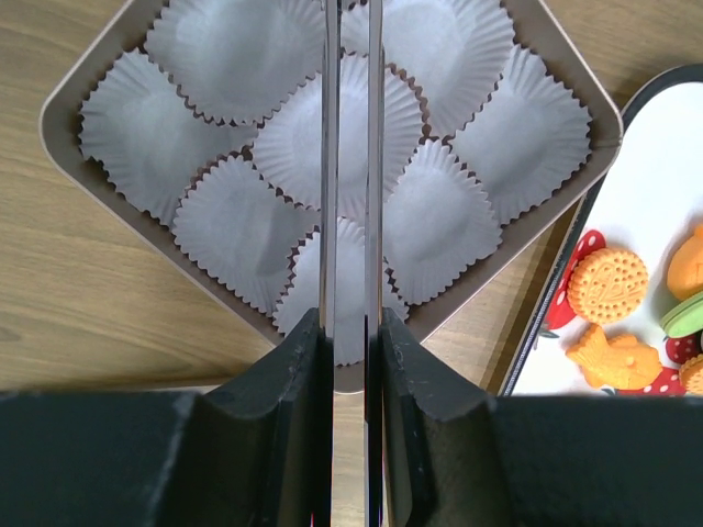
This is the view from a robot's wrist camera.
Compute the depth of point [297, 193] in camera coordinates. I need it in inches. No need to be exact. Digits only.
8
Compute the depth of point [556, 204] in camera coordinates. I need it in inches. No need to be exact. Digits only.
8
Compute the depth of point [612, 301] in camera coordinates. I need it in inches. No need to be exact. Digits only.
10
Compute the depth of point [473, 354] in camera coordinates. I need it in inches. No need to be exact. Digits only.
11
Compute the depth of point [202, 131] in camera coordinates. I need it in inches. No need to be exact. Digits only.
8
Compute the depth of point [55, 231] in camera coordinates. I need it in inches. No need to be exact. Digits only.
9
